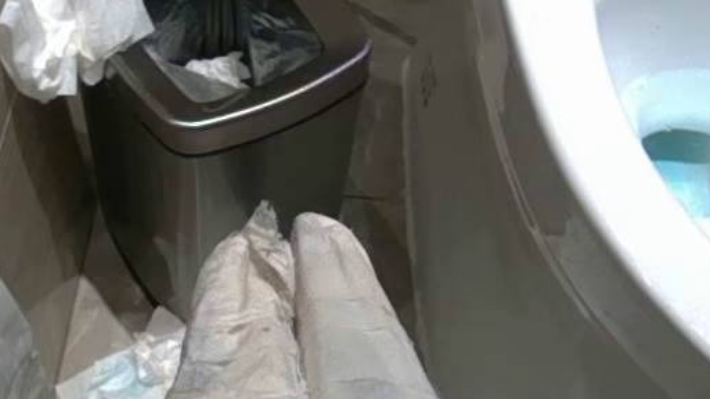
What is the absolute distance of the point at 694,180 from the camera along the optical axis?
73.3cm

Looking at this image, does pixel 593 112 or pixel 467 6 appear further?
pixel 467 6

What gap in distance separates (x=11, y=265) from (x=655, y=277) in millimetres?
440

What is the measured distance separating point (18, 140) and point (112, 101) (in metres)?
0.08

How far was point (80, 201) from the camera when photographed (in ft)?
2.74

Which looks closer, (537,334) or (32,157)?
(537,334)

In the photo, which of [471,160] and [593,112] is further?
[471,160]

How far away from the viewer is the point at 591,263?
0.44 meters

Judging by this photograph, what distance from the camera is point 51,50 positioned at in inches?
24.11

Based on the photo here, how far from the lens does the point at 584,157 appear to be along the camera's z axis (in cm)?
46.2

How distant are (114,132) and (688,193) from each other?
0.43 meters

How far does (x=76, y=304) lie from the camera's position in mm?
837

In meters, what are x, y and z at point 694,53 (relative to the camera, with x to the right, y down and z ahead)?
(0.236, -0.100, 0.706)

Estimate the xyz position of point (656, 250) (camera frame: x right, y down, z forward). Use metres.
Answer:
(0.132, 0.025, 0.432)

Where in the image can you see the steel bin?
(219, 87)

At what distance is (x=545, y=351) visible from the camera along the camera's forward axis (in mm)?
522

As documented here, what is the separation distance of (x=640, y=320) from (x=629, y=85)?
0.30 meters

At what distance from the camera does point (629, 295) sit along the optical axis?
1.397ft
